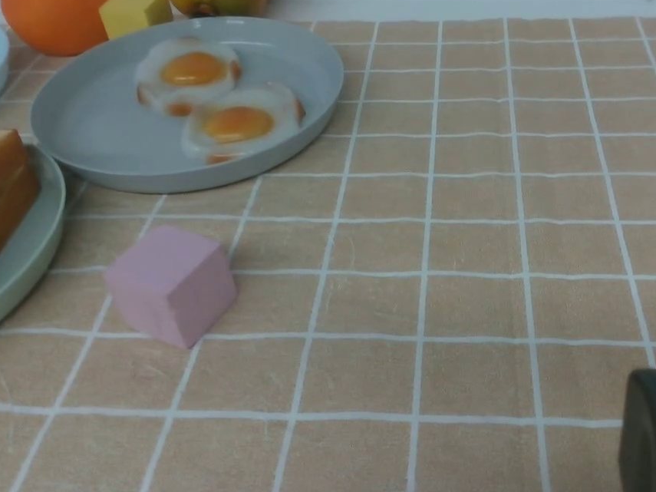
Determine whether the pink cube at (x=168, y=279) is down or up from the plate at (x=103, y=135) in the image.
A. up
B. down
B
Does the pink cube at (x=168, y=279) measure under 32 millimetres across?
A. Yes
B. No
B
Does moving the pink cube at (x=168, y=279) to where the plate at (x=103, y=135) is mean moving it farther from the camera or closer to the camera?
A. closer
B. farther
B
